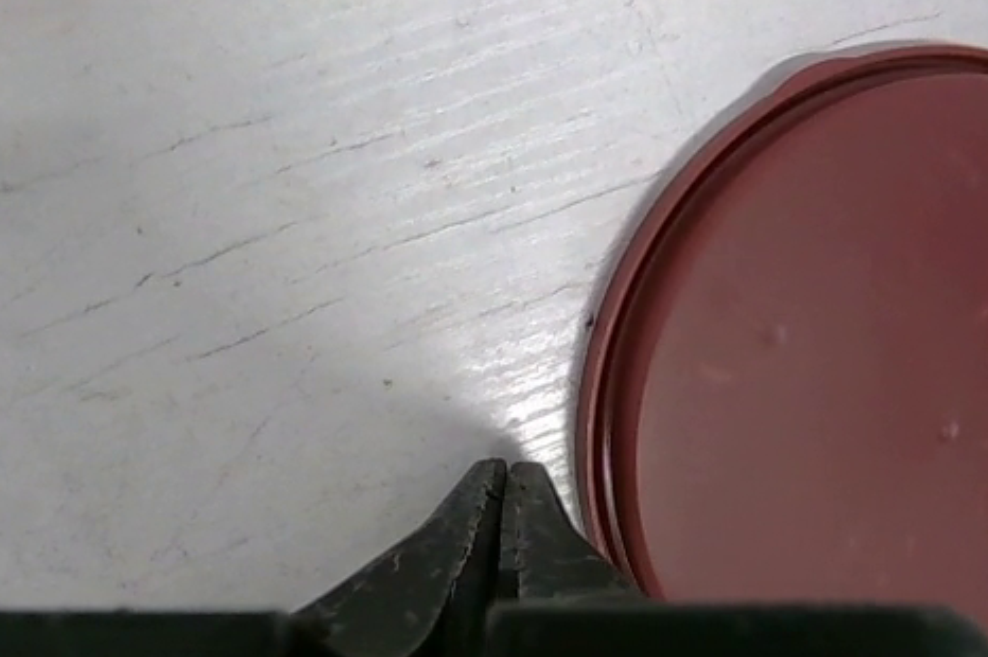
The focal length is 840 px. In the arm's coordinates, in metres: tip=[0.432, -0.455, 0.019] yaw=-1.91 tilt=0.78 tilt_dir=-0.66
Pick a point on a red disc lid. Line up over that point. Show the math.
Red disc lid: pixel (819, 418)
Spot straight below the gripper: (505, 476)
Gap right in the picture ≈ 0.056 m
Gap up in the picture ≈ 0.009 m
Picture right, in the arm's axes = (cos(yaw), sin(yaw)) = (cos(-1.91), sin(-1.91)) = (-0.333, -0.943)
Picture up, in the arm's axes = (-sin(yaw), cos(yaw)) = (0.943, -0.333)
Move = gap right × picture right + gap up × picture up = 0.056 × (-0.333, -0.943) + 0.009 × (0.943, -0.333) = (-0.010, -0.056) m
New position = tip + move = (0.432, -0.455) + (-0.010, -0.056) = (0.422, -0.511) m
Length of the move = √((-0.010)² + (-0.056)²) = 0.057 m
Lined up already (within 0.02 m)? 0.057 ≥ 0.02, so no
